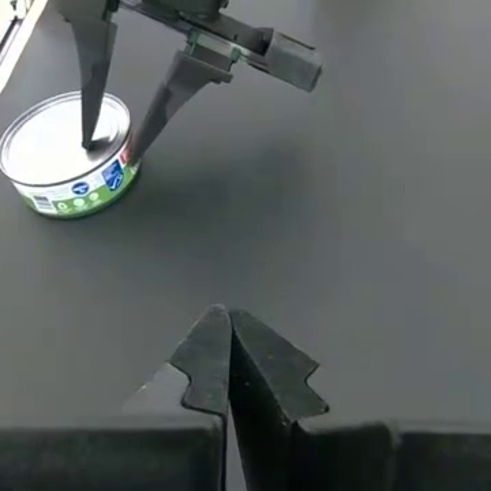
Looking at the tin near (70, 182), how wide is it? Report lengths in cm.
Approximately 7.9 centimetres.
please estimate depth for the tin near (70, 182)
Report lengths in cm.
The tin near (70, 182) sits about 25.1 centimetres away.
